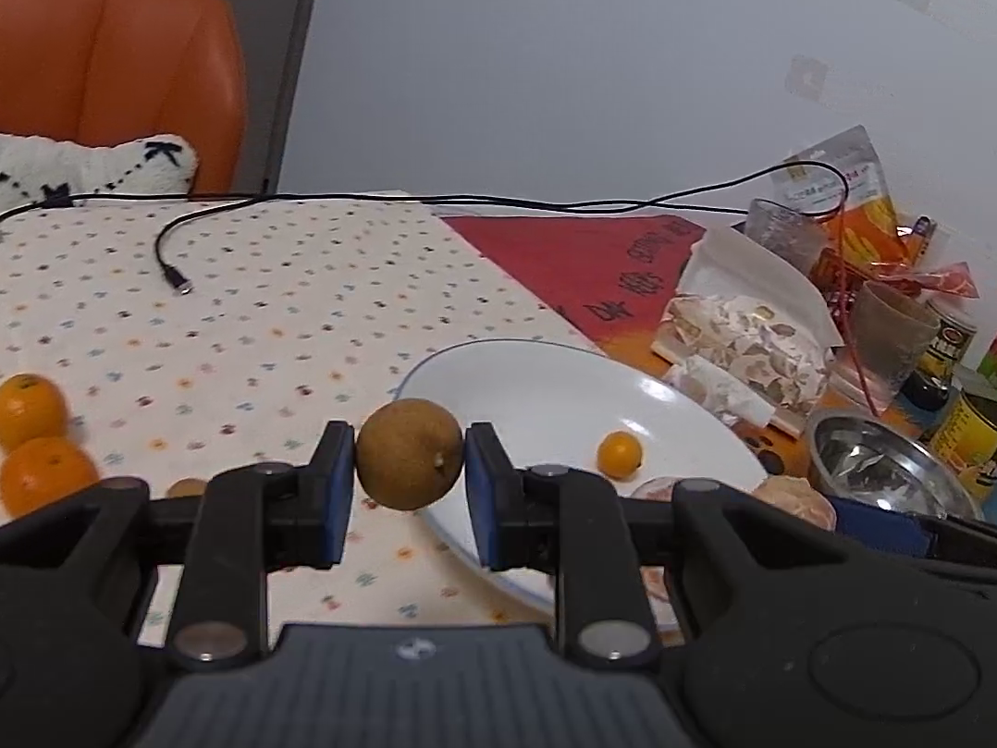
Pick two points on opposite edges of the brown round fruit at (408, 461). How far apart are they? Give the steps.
True size: about 2.5 cm
Endpoints: (408, 398), (408, 509)
Size in pixels = 509 - 398 = 111 px
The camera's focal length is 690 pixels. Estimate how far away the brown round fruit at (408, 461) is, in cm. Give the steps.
Distance = focal length * true size / size in pixels = 690 * 2.5 / 111 = 15.5 cm
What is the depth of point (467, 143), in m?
1.349
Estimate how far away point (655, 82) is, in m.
0.993
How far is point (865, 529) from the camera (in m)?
0.196
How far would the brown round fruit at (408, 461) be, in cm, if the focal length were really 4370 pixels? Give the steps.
Distance = focal length * true size / size in pixels = 4370 * 2.5 / 111 = 98.4 cm
